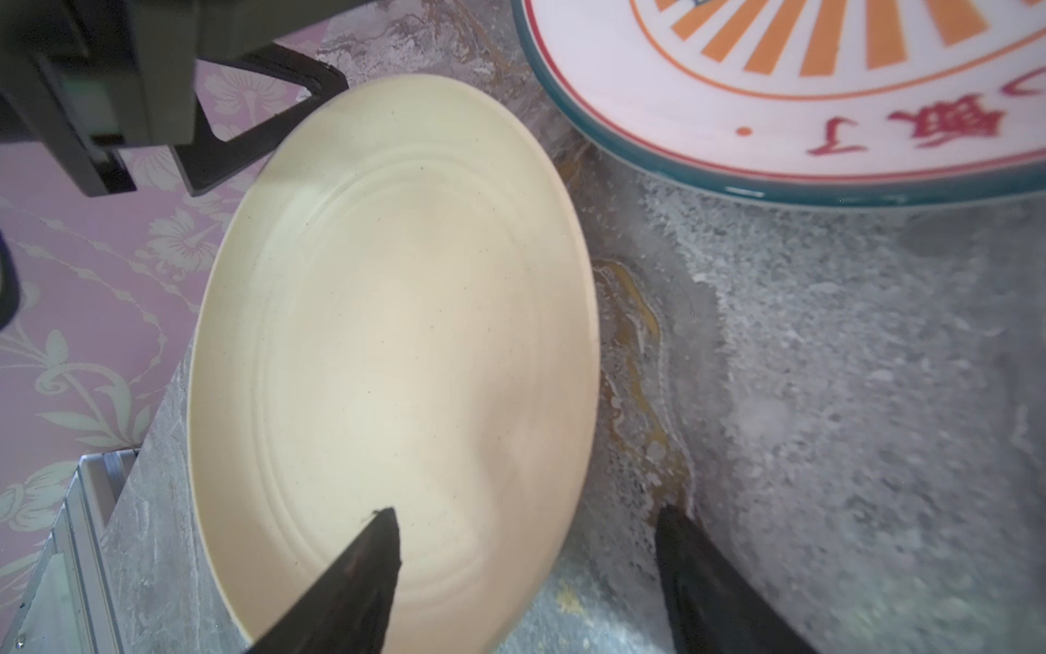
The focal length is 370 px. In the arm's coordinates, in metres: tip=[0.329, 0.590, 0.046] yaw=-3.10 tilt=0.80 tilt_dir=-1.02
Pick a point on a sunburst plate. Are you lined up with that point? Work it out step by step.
Sunburst plate: pixel (792, 113)
Where the gripper would land, going straight down: (560, 507)
Error right in the picture ≈ 0.071 m
Error up in the picture ≈ 0.098 m
Picture right, in the arm's axes = (cos(yaw), sin(yaw)) = (cos(-3.10), sin(-3.10)) = (-0.999, -0.042)
Picture up, in the arm's axes = (-sin(yaw), cos(yaw)) = (0.042, -0.999)
Move = error right × picture right + error up × picture up = 0.071 × (-0.999, -0.042) + 0.098 × (0.042, -0.999) = (-0.067, -0.101) m
Target = tip + move = (0.329, 0.590) + (-0.067, -0.101) = (0.262, 0.489) m
Length of the move = √((-0.067)² + (-0.101)²) = 0.121 m
Lined up (within 0.02 m)? 0.121 ≥ 0.02, so no
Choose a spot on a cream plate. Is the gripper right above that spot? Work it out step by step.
Cream plate: pixel (395, 340)
Where the gripper would land, going straight down: (560, 507)
Error right in the picture ≈ -0.066 m
Error up in the picture ≈ 0.053 m
Picture right, in the arm's axes = (cos(yaw), sin(yaw)) = (cos(-3.10), sin(-3.10)) = (-0.999, -0.042)
Picture up, in the arm's axes = (-sin(yaw), cos(yaw)) = (0.042, -0.999)
Move = error right × picture right + error up × picture up = -0.066 × (-0.999, -0.042) + 0.053 × (0.042, -0.999) = (0.068, -0.050) m
Target = tip + move = (0.329, 0.590) + (0.068, -0.050) = (0.397, 0.540) m
Length of the move = √(0.068² + (-0.050)²) = 0.084 m
Lined up (within 0.02 m)? 0.084 ≥ 0.02, so no
